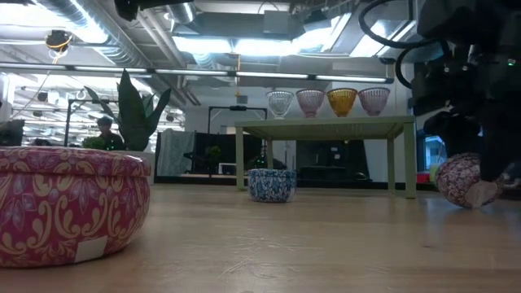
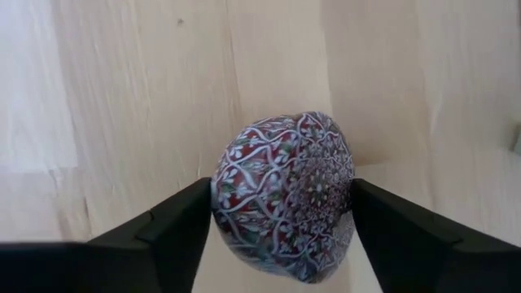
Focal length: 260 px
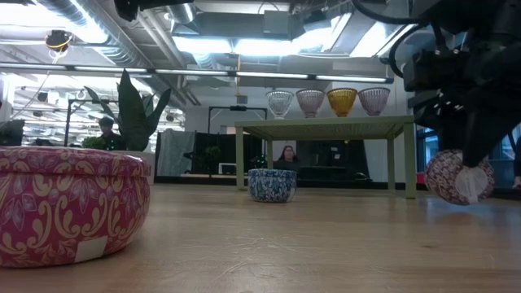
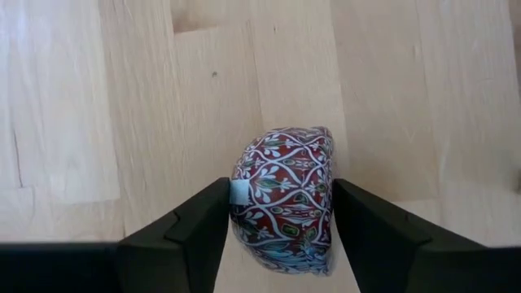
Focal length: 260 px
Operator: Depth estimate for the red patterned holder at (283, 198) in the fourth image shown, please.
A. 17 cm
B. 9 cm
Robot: B.
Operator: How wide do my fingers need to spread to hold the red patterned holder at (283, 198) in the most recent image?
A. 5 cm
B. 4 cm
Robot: B.
